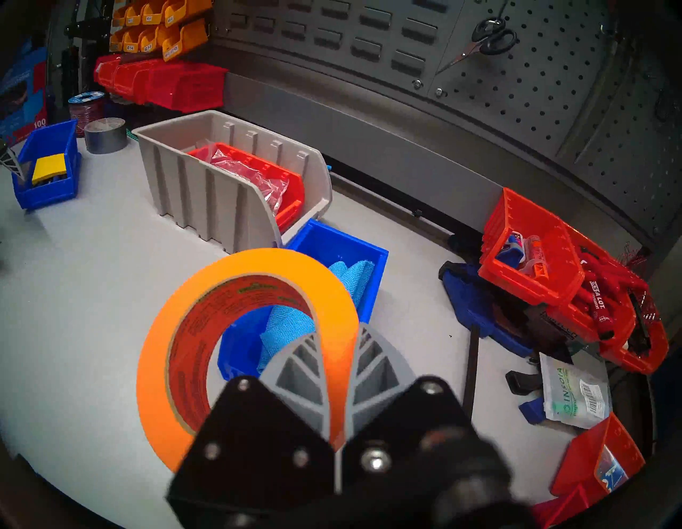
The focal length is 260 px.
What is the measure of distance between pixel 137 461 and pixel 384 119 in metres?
0.549

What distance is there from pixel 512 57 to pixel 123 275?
583 mm

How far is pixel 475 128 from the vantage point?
37.0cm

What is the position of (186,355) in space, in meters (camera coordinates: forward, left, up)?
(0.127, 0.078, -0.048)

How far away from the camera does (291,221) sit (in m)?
0.379

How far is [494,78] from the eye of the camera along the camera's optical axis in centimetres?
31.8

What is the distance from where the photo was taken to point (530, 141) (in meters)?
0.337

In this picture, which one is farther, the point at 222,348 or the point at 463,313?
the point at 463,313

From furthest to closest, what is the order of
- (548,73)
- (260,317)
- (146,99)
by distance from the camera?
(146,99) → (548,73) → (260,317)

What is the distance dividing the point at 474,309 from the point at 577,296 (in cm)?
13.2

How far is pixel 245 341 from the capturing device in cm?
22.3

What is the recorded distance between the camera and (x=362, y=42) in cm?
36.8

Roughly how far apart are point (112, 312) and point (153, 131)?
22.8 centimetres

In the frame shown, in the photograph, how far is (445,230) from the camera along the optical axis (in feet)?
1.805

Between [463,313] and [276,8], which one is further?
[276,8]

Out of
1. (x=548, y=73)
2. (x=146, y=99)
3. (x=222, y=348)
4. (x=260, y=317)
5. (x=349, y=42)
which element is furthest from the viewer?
(x=146, y=99)

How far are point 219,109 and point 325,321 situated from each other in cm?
61.7

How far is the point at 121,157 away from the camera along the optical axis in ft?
1.458

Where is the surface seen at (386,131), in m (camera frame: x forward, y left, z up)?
(0.403, -0.081, 0.211)

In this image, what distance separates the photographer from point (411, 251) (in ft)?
1.517

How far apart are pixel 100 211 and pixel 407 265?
487 mm

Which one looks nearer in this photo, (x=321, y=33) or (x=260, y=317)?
(x=260, y=317)

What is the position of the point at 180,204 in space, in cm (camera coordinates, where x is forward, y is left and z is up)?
(32.2, 20.4, 7.6)
